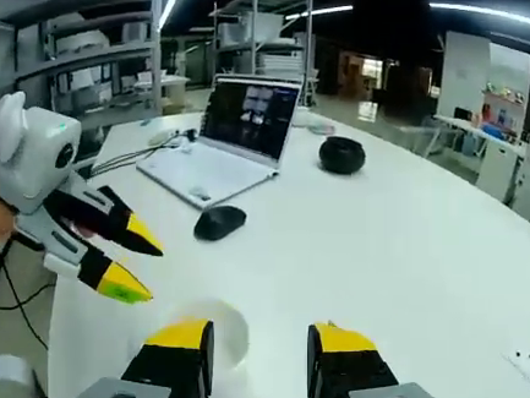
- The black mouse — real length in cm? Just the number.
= 9.3
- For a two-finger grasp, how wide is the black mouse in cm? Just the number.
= 5.5
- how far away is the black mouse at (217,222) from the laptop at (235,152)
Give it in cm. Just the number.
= 34.1
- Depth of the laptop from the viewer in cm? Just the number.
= 72.8
